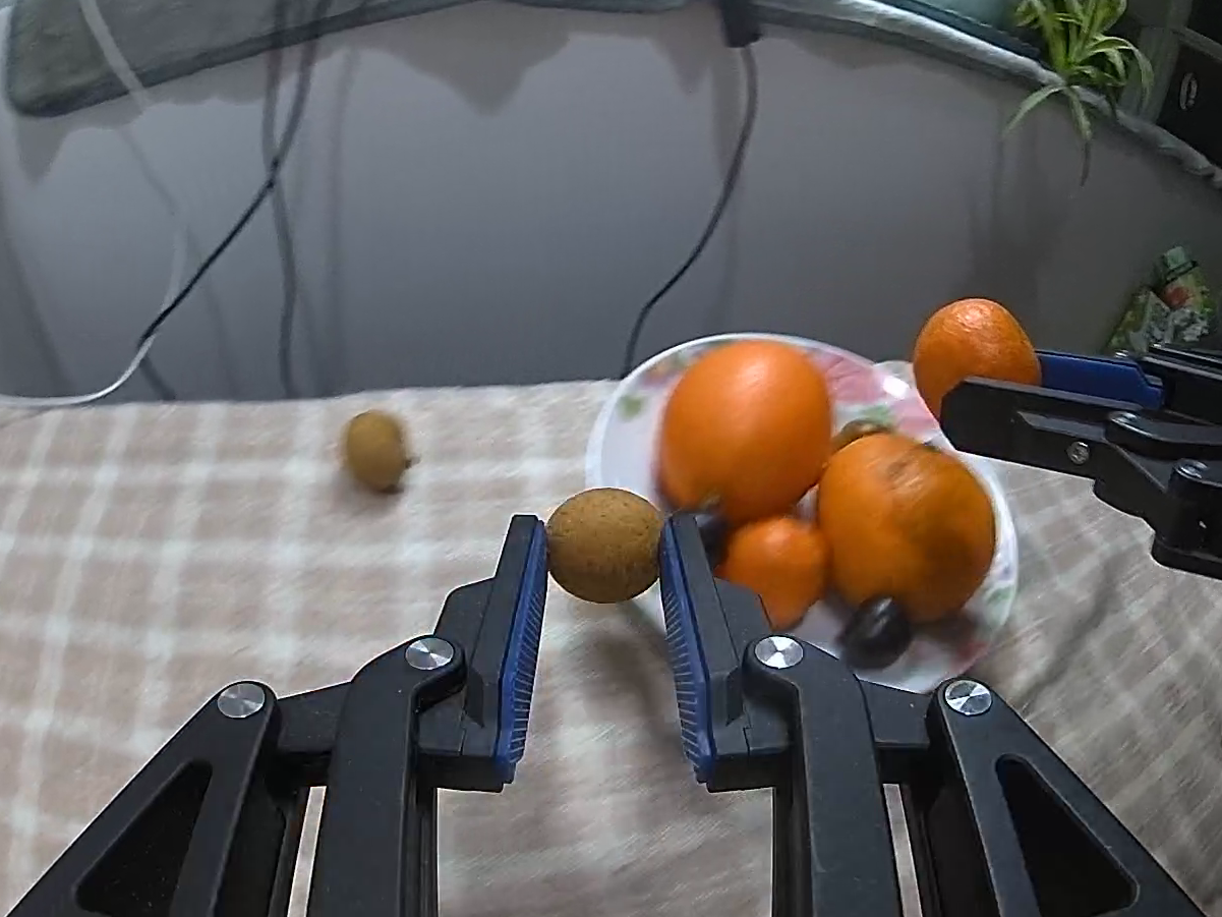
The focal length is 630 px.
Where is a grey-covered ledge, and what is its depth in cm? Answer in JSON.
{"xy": [194, 11], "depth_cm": 24.6}
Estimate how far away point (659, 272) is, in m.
0.449
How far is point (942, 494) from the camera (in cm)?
18.0
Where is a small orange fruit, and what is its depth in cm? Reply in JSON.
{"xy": [969, 337], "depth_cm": 14.2}
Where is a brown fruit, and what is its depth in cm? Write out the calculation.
Position in the image: (606, 530)
Endpoints: (604, 488), (604, 603)
Apparent size = 603 - 488 = 115 px
Actual size ≈ 2.4 cm
Distance = focal length * actual size / apparent size = 630 * 2.4 / 115 = 13.1 cm
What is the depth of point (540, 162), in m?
0.374
